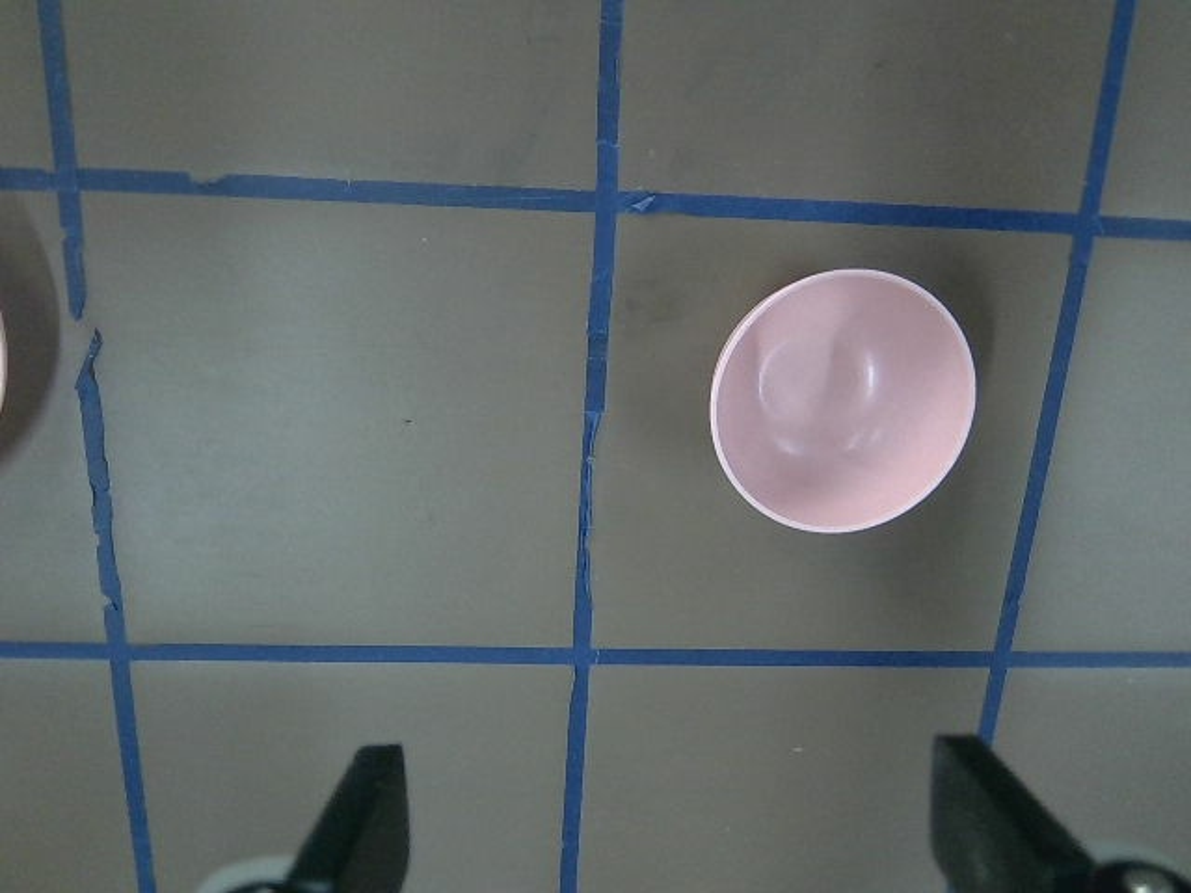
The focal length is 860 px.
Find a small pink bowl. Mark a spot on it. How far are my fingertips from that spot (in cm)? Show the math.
Where the fingertips would meet: pixel (663, 760), depth ≈ 16.0 cm
Small pink bowl: pixel (845, 376), depth ≈ 42.6 cm
Ahead = object depth - fingertip depth = 42.6 - 16.0 = 26.6 cm
Right of the fingertips ≈ 11.0 cm
Down from the fingertips ≈ -9.4 cm
Distance = sqrt(ahead^2 + right^2 + down^2) = sqrt(26.6^2 + 11.0^2 + (-9.4)^2) = 30.3 cm
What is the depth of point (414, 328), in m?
0.413
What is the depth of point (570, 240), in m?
0.406
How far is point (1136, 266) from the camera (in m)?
0.427
